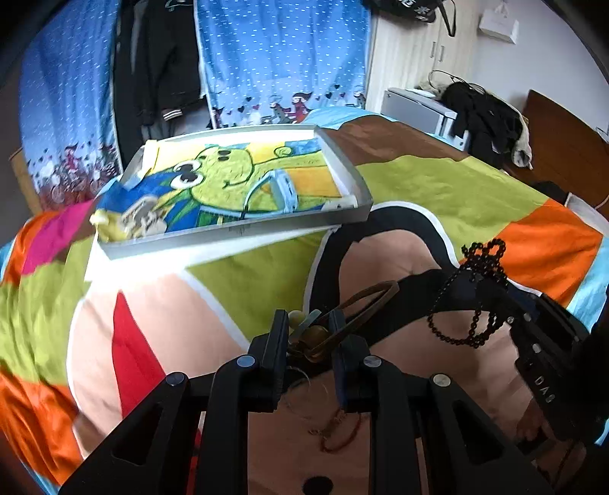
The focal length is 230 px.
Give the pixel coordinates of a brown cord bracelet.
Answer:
(358, 308)

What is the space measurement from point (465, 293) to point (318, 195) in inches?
10.08

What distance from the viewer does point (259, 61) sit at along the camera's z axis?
63.8cm

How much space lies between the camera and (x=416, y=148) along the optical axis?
421mm

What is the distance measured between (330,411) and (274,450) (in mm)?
77

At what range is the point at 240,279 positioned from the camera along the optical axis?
246 millimetres

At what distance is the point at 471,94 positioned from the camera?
0.584 meters

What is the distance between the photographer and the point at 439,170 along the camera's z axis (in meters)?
0.391

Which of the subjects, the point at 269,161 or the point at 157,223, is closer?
the point at 157,223

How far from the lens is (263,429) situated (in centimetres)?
19.3

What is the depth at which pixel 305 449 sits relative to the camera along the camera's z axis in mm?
175

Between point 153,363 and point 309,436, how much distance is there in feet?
0.621

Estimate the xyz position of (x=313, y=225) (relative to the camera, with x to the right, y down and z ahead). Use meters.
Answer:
(0.009, -0.036, 0.279)

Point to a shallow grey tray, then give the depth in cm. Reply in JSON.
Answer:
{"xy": [236, 229], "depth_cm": 24.2}

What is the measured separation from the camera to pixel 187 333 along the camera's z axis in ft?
0.727

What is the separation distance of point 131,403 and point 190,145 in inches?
16.61

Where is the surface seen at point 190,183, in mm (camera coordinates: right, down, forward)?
(-176, -112, 314)

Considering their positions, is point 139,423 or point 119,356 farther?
point 119,356

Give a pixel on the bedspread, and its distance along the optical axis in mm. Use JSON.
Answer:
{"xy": [244, 282], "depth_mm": 246}

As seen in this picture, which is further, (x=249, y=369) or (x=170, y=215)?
(x=170, y=215)
